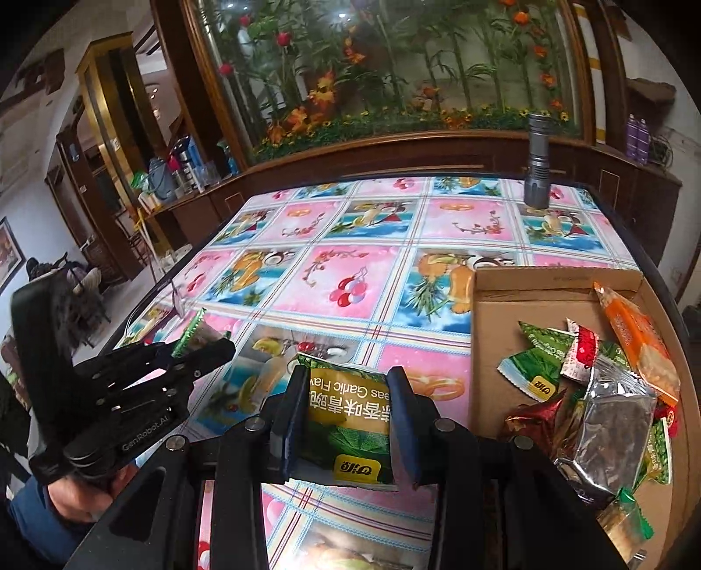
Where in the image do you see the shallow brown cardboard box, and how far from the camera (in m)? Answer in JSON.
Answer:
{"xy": [552, 285], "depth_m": 0.193}

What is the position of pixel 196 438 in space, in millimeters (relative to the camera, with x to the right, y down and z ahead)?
(-138, 125, 197)

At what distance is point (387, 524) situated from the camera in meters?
0.123

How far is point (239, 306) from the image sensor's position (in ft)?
1.068

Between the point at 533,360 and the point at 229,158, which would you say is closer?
the point at 533,360

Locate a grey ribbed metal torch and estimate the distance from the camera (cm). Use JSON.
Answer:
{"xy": [537, 162], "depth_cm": 28.7}

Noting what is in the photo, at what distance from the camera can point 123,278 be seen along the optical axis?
2772mm

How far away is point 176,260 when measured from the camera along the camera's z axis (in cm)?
169.9

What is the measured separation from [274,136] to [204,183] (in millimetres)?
501

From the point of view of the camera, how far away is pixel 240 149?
4.090ft

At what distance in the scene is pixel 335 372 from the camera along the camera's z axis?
112mm

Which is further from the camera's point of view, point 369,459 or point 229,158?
point 229,158

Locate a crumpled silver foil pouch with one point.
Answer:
(609, 434)

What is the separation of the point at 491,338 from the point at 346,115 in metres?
1.266

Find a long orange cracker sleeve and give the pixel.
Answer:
(635, 338)

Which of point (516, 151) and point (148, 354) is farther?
point (516, 151)

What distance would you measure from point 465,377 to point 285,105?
143.5 cm

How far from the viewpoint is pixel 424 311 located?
24.4cm

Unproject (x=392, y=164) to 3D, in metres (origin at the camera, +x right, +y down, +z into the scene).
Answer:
(0.211, -0.630, 1.097)

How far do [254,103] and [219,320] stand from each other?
138.6 centimetres

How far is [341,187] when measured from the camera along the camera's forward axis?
1.716 ft
